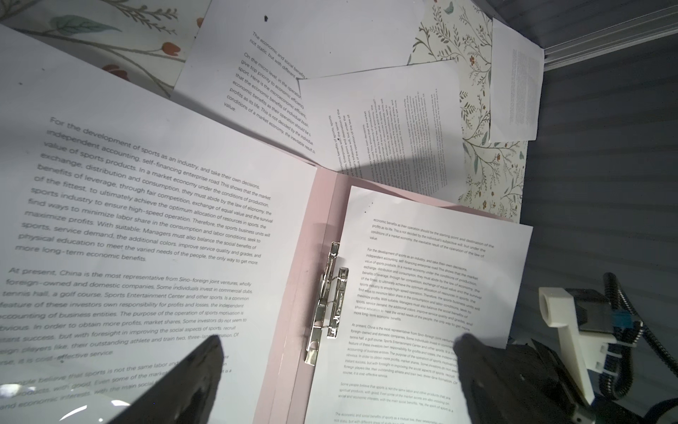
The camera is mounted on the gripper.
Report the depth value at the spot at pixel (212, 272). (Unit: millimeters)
206mm
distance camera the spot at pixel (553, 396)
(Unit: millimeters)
229mm
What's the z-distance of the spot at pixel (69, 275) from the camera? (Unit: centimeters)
15.6cm
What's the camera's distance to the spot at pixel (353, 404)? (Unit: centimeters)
27.5cm
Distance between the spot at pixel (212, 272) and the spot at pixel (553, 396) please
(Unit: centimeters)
33.8cm
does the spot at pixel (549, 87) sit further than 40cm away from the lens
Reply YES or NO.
YES
